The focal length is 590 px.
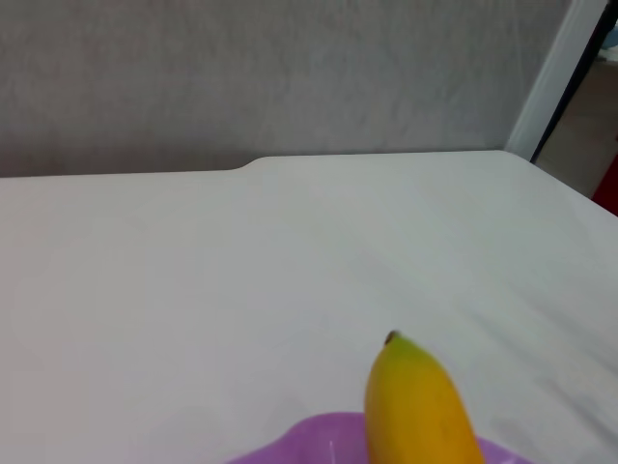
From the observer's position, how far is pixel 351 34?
0.539 metres

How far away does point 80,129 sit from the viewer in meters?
0.479

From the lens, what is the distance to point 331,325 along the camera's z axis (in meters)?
0.380

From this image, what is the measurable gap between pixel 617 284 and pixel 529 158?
0.305 metres

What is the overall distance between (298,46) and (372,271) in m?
0.215

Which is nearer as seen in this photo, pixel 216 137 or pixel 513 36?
pixel 216 137

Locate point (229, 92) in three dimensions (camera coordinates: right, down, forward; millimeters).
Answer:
(-64, -125, 517)

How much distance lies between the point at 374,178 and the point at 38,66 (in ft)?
1.031

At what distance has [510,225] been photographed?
56.8 centimetres

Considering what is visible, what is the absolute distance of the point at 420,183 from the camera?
60.6 centimetres

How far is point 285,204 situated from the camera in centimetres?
50.2

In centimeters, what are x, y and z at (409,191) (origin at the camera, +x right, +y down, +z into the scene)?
(10.6, -4.2, 58.2)

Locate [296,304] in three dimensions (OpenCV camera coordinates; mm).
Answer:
(-4, 46, 390)

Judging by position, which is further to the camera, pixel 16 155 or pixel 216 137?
pixel 216 137

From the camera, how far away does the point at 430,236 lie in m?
0.512

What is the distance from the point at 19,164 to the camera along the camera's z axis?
47.4cm

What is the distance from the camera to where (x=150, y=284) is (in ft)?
1.220

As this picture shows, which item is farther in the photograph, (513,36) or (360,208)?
(513,36)

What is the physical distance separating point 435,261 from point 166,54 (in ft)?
0.894

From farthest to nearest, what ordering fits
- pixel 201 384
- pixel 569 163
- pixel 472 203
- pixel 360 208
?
pixel 569 163 → pixel 472 203 → pixel 360 208 → pixel 201 384

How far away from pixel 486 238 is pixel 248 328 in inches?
10.65

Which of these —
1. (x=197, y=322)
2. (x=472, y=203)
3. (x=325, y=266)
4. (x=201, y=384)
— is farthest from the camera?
(x=472, y=203)

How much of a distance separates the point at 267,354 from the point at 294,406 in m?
0.040
